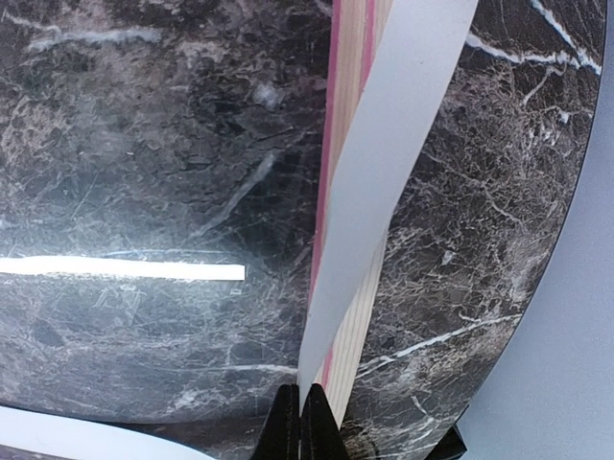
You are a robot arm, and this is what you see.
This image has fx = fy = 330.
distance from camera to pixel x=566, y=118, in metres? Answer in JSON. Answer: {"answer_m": 0.132}
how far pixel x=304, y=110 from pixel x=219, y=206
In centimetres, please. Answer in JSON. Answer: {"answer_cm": 4.4}
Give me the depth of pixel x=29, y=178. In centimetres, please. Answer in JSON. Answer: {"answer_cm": 8.8}
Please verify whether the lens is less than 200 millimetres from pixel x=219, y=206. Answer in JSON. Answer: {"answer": true}
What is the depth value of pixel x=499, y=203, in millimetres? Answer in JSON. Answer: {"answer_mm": 142}
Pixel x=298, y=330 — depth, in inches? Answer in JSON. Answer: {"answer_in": 5.7}
